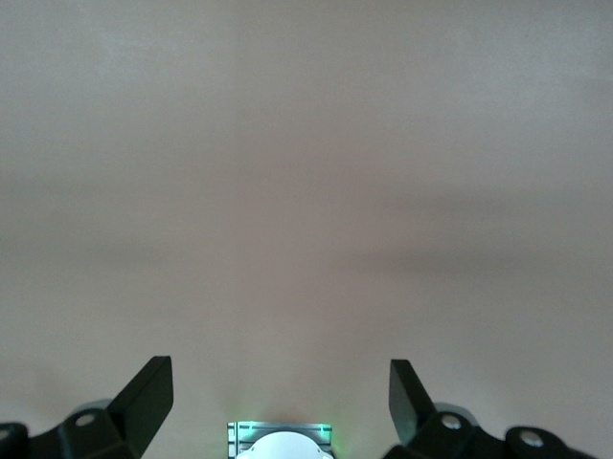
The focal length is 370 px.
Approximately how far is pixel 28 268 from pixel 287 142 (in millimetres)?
453

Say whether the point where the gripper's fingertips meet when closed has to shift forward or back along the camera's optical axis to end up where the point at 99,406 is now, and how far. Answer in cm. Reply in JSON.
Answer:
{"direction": "back", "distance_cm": 5.2}

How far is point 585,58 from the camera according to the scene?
19.61 inches

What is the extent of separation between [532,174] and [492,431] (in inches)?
19.43

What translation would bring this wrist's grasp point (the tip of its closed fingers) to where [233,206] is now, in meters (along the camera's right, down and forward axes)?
(-0.102, -0.097, 0.389)

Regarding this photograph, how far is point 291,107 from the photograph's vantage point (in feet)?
1.671

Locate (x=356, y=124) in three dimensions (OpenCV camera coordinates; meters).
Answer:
(0.067, -0.149, 0.519)

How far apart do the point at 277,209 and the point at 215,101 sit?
0.174 m

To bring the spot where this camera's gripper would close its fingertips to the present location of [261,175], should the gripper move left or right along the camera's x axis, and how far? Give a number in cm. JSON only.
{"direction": "left", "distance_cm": 5.7}

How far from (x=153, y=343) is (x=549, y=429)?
2.463 feet

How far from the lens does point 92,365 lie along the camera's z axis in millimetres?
638

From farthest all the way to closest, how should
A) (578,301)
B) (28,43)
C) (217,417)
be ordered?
(217,417) > (578,301) > (28,43)

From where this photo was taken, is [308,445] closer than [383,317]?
No

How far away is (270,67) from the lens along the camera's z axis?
19.41 inches

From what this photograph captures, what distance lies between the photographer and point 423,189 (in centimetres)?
55.1

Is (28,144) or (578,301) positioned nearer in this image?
(28,144)

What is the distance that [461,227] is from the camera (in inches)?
22.50

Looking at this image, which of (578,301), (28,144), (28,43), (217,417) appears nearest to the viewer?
(28,43)

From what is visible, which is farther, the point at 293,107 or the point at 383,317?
the point at 383,317

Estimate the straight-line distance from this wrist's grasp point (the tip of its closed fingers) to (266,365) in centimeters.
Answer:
51.6

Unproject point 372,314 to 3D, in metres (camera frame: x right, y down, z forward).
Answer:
(0.105, 0.138, 0.616)

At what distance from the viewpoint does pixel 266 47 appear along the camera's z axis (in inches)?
19.10

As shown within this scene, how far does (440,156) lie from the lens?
536 mm

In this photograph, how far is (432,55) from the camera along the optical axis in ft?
1.618

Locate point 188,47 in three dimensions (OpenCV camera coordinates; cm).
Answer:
(-15.9, -24.2, 48.3)

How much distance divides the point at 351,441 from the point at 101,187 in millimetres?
627

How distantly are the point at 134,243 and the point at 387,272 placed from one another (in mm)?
397
